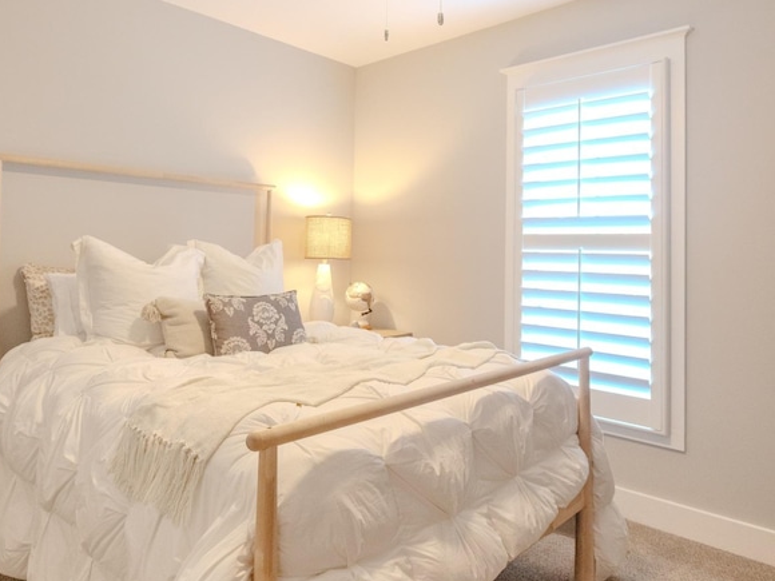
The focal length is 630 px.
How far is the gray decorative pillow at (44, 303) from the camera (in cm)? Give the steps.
Edge pixels: (44, 265), (44, 338)
True span ≈ 31.3 cm
Span in pixels = 338 - 265 = 73 px
Depth = focal length · true span / span in pixels = 630 · 31.3 / 73 = 270.1 cm
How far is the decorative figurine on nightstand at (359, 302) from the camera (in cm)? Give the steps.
Edge pixels: (359, 281), (359, 327)
True span ≈ 30.3 cm
Span in pixels = 327 - 281 = 46 px
Depth = focal length · true span / span in pixels = 630 · 30.3 / 46 = 415.0 cm
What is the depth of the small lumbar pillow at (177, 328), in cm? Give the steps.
Edge pixels: (143, 316), (207, 316)
True span ≈ 26.5 cm
Span in pixels = 207 - 143 = 64 px
Depth = focal length · true span / span in pixels = 630 · 26.5 / 64 = 260.9 cm
